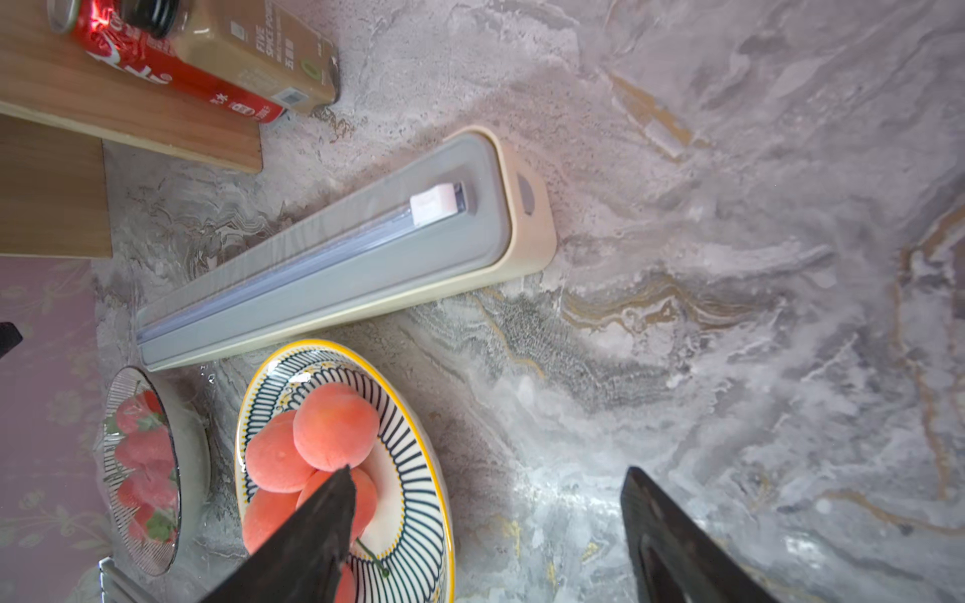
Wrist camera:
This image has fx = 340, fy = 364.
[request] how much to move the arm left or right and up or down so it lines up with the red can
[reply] The offset is 20.9 cm to the left and 12.2 cm up.
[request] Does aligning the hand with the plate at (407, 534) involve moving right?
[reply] No
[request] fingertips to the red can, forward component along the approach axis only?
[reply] Estimated 16.5 cm.
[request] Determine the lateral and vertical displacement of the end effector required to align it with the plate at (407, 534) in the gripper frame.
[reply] To line the gripper up with the plate at (407, 534) in its own frame, it should move 5.1 cm to the left and 14.2 cm down.
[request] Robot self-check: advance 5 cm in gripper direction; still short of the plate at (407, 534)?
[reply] Yes
